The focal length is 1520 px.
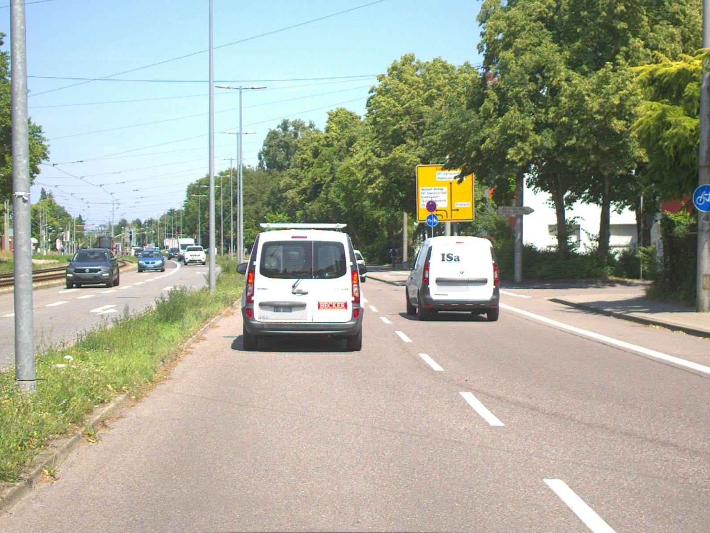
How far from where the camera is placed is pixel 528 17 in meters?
60.5

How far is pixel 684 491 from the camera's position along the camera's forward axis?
983 centimetres

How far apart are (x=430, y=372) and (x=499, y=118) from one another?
42.2 m

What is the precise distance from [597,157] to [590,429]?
46.0 meters

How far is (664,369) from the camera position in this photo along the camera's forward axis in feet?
64.8

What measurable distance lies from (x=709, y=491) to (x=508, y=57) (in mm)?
52735

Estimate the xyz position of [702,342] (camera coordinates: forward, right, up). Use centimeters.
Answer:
(2702, 614, -133)

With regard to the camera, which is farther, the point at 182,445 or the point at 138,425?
the point at 138,425

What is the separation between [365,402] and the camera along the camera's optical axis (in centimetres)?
1511

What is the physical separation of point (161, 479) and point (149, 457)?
1095 mm

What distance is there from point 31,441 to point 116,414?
9.14 ft

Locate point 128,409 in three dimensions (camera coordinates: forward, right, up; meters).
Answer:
(13.69, -2.05, -1.28)

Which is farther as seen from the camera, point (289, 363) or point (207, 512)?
point (289, 363)

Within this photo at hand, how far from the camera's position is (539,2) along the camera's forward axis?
61591mm

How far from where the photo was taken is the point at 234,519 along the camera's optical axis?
8695 millimetres

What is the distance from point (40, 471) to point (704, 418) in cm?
699

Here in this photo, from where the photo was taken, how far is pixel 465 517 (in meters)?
8.77

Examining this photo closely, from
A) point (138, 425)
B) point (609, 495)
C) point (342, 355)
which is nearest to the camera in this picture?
point (609, 495)

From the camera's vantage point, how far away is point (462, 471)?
34.9ft

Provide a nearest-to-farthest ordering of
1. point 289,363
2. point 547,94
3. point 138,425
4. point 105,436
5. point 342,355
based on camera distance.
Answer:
point 105,436 < point 138,425 < point 289,363 < point 342,355 < point 547,94

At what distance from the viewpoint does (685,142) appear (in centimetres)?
3533

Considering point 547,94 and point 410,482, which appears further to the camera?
point 547,94

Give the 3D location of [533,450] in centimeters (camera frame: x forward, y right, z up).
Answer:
(1165, 136, -139)
